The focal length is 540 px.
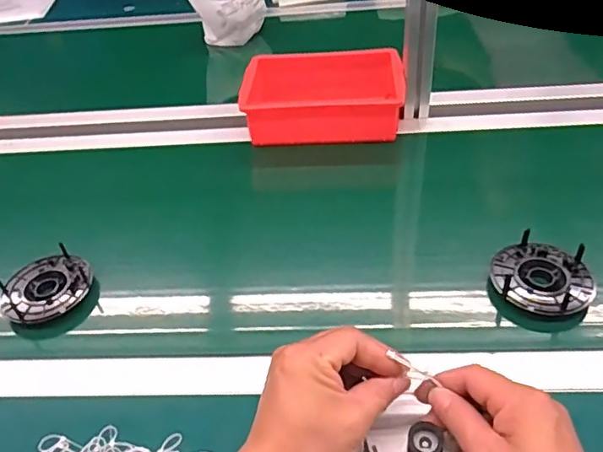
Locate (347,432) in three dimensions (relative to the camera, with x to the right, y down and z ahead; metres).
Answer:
(0.028, 0.127, 0.334)

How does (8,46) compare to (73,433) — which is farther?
(8,46)

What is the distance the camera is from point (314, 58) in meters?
0.89

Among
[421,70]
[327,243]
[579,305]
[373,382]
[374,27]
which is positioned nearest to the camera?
[373,382]

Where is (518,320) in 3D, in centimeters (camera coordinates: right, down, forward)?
(22.7, 9.9, 56.8)

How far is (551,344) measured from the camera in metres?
0.55

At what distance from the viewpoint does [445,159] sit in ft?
2.92

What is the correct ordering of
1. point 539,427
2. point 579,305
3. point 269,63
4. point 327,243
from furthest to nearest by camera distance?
point 327,243
point 269,63
point 579,305
point 539,427

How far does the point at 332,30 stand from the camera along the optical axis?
129.1 centimetres

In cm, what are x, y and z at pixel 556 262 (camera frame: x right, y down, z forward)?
(27.7, 4.0, 58.7)

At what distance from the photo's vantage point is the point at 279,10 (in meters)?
1.27

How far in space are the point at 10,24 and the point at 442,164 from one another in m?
1.10

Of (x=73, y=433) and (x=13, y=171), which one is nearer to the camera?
(x=73, y=433)

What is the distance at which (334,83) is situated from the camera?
905mm

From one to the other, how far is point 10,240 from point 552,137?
1204 millimetres

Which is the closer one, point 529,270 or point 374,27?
point 529,270

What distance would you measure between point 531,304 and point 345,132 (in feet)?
1.22

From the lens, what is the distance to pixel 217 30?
1.09 meters

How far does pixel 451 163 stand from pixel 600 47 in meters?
0.50

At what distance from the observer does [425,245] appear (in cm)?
103.5

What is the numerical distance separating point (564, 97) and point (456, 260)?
34.2cm

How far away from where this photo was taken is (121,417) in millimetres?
513

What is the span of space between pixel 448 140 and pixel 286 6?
1.983 ft
